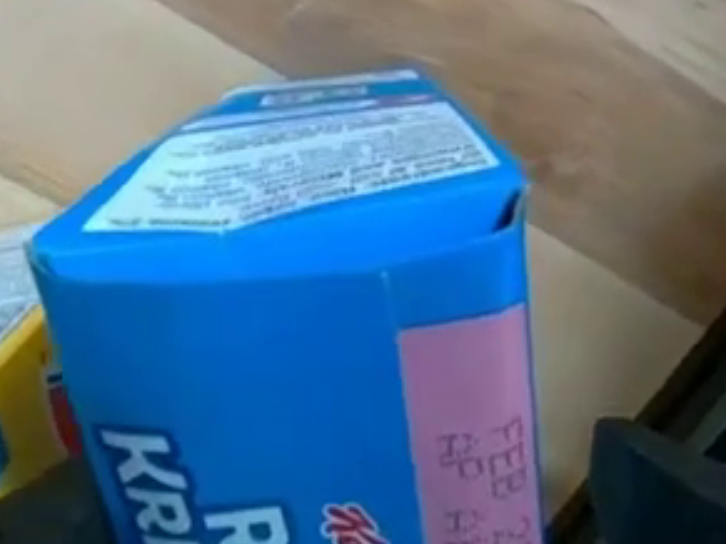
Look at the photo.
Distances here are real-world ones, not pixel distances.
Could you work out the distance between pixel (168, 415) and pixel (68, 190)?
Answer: The distance is about 0.134 m.
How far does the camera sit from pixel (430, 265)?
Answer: The depth is 0.066 m.
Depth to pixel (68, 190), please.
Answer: I'd say 0.189 m.
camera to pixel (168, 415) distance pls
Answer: Estimated at 0.069 m.
